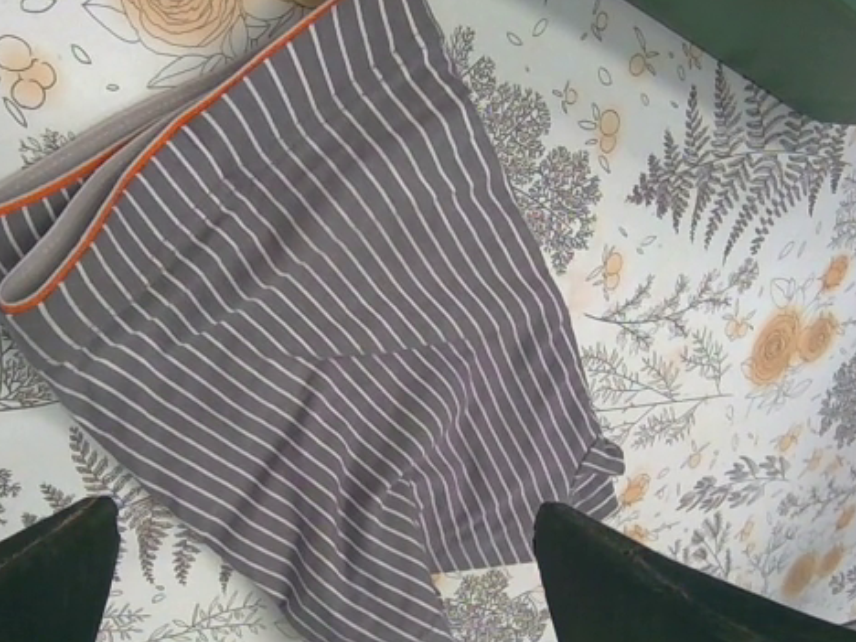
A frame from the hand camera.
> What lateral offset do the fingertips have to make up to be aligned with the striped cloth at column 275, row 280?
left by 17 mm
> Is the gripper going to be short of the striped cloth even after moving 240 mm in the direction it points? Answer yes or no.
no
